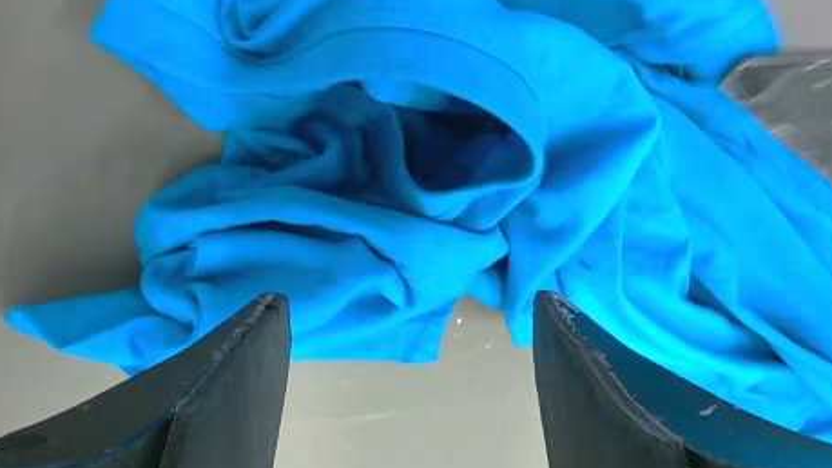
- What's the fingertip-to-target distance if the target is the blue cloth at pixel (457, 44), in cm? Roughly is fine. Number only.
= 9
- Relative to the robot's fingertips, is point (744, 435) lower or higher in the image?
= lower
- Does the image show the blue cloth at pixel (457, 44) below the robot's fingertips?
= no
